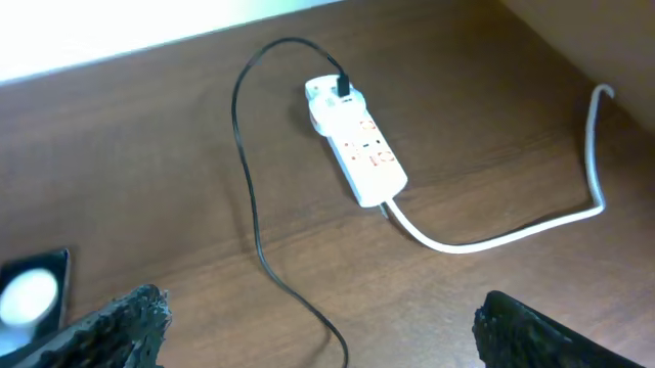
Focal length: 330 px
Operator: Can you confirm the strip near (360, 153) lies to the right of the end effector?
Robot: Yes
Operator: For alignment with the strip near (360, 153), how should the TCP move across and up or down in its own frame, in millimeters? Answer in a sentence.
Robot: It's 43 mm to the right and 69 mm down in the gripper's frame.
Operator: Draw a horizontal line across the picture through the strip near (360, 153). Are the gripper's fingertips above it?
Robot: No.
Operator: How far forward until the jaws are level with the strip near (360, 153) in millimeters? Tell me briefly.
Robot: 324 mm.
